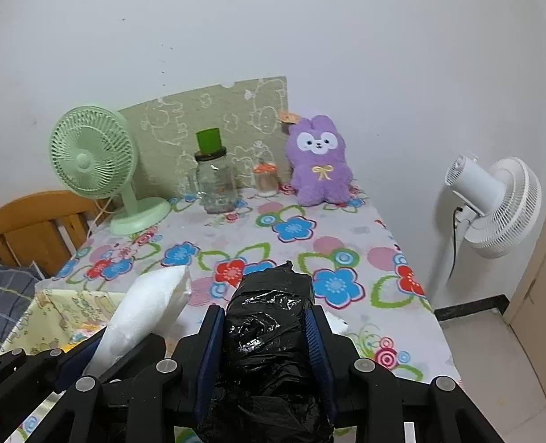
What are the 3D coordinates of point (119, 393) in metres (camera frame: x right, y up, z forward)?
(-0.046, -0.051, 0.061)

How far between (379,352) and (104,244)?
2.014ft

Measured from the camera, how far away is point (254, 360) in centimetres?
9.4

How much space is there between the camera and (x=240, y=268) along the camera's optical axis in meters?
0.439

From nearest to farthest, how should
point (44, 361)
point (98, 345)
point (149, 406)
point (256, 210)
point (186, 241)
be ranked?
point (149, 406) < point (44, 361) < point (98, 345) < point (186, 241) < point (256, 210)

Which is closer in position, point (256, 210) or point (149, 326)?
point (149, 326)

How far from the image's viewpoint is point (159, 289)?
0.438 ft

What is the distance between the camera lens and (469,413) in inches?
1.81

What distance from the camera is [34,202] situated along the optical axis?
705 mm

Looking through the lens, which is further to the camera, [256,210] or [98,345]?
[256,210]

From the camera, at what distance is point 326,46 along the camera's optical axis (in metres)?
0.563

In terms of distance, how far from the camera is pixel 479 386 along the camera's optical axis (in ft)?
2.383

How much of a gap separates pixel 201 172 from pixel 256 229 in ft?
0.581

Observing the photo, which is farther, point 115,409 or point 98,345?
point 98,345

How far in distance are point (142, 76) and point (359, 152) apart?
61.0 cm

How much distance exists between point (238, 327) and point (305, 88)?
2.106 ft

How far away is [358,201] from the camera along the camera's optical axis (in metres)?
0.598

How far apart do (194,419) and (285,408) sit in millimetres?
31

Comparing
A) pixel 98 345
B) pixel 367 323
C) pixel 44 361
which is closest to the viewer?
pixel 44 361

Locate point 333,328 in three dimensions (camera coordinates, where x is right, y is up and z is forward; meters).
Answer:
(0.069, -0.120, 0.290)

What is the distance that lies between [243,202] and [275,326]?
1.846 ft

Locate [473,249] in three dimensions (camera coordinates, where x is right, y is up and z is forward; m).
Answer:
(0.543, -0.061, 0.595)

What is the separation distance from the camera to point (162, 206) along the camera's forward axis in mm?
667
